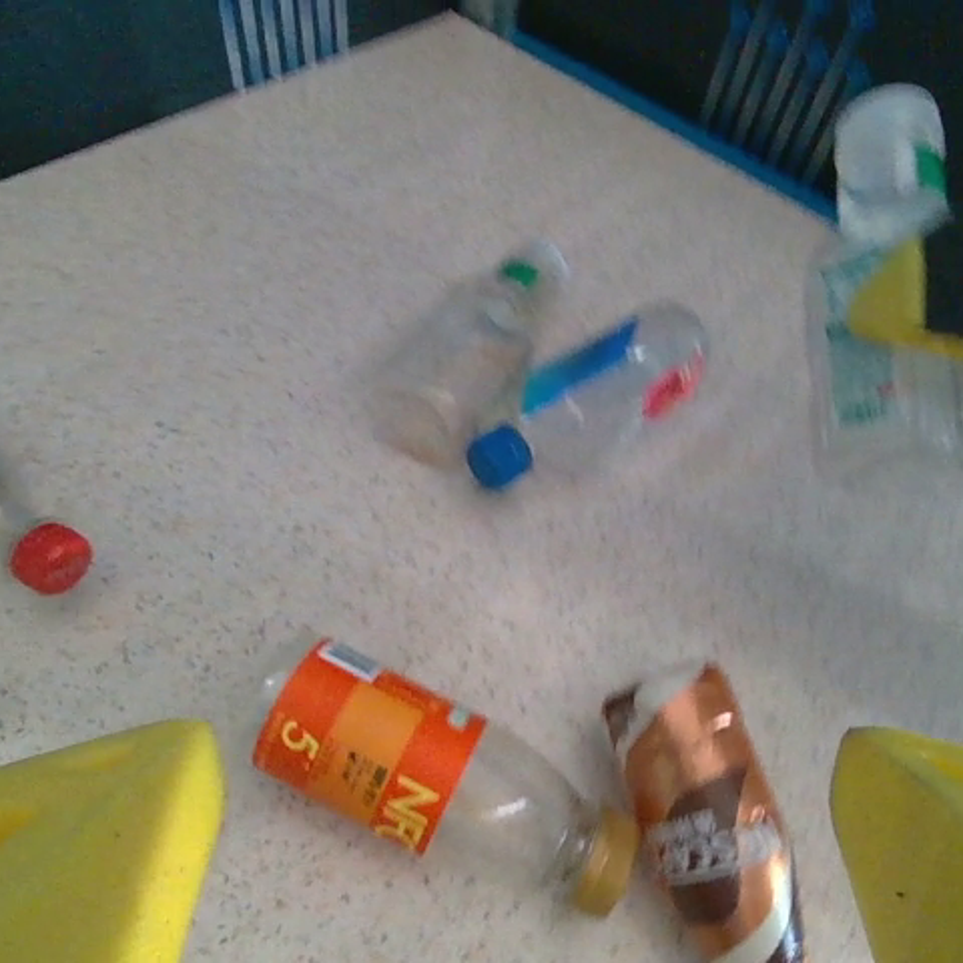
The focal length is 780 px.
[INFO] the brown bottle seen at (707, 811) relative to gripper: Right 0.070 m / down 0.173 m / forward 0.139 m.
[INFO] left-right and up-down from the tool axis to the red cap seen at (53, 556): Left 0.204 m / down 0.108 m.
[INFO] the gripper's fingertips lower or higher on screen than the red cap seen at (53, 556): Lower.
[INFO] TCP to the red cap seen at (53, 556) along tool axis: 0.212 m.
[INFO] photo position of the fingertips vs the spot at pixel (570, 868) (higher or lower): Higher.
